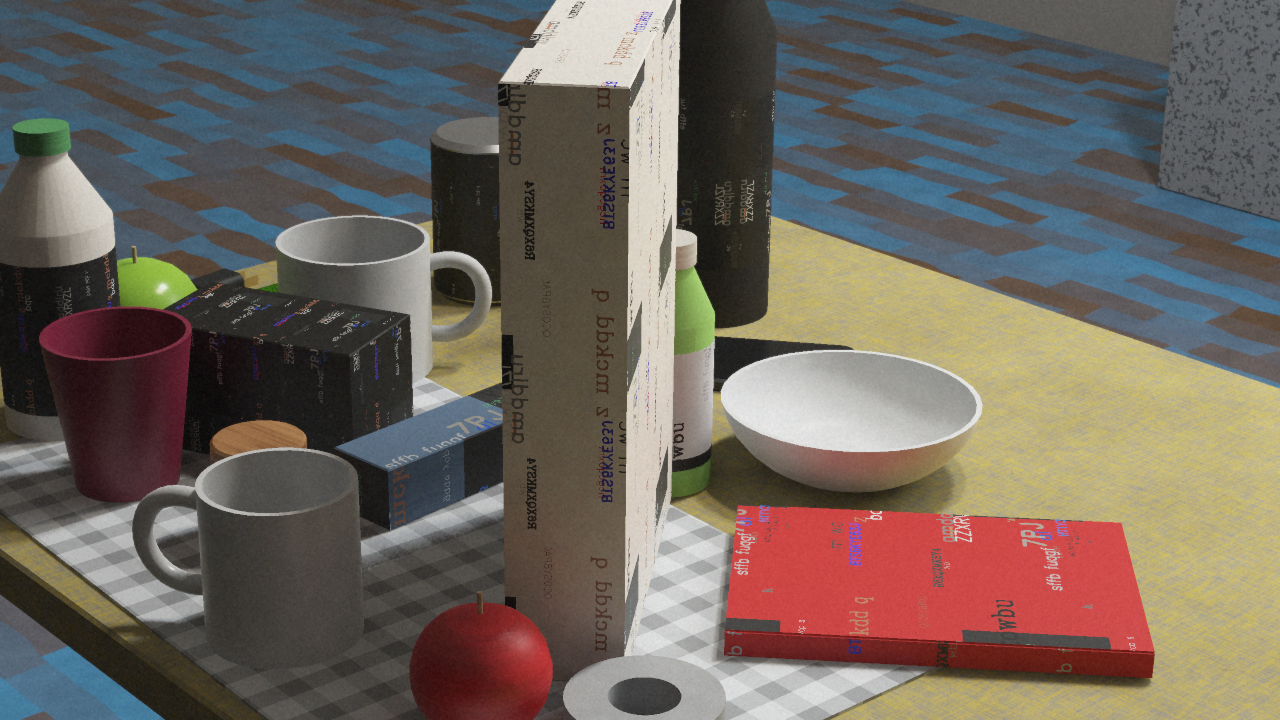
Measured point to point, the bowl at (850, 417) and the mug at (269, 560) are 15.8 in apart.
As for the bowl at (850, 417) and point (323, 472), the farther away is the bowl at (850, 417).
From the viewpoint of this photo, point (410, 393) is 49.0 in away.
In camera coordinates, the mug at (269, 560) has a depth of 39.2 in.
Looking at the bottle at (47, 266) and the box at (588, 318), the camera sits closer to the box.
